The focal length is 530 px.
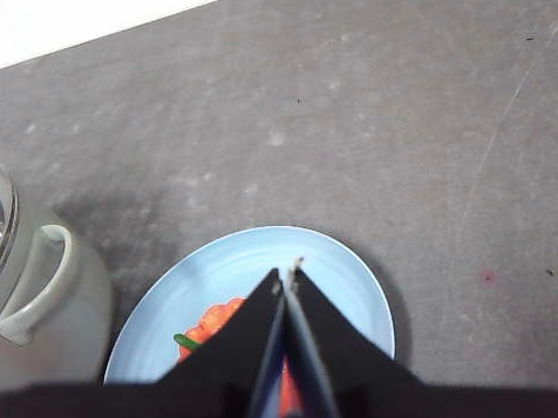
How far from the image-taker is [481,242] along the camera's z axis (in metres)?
0.369

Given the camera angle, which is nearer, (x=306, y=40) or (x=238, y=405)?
(x=238, y=405)

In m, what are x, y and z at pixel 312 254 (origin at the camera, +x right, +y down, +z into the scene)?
(0.025, 0.034, 0.397)

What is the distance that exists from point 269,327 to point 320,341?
1.0cm

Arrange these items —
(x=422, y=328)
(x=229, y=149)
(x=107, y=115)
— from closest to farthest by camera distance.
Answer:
(x=422, y=328) < (x=229, y=149) < (x=107, y=115)

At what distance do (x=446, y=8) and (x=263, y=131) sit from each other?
23.9cm

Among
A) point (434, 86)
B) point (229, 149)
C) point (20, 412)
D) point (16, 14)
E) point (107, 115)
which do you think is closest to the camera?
point (20, 412)

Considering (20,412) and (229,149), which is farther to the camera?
(229,149)

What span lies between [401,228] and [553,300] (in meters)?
0.112

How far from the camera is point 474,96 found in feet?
1.502

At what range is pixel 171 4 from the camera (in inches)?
30.24

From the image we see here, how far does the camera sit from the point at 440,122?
45.4 centimetres

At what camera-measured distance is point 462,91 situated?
0.467m

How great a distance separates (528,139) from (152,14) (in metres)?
0.585

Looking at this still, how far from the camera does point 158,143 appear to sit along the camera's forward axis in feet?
1.882

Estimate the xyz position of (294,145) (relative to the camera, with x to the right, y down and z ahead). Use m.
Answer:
(0.015, -0.060, 0.498)

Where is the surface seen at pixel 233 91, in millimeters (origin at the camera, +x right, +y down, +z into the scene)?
(-51, -132, 589)

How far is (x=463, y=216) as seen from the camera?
15.24 inches

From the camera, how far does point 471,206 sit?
1.278 feet

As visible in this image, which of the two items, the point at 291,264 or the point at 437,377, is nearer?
the point at 437,377

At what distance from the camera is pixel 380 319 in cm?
34.4

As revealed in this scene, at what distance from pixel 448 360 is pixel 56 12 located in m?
0.737

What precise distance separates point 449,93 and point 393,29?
0.429 feet
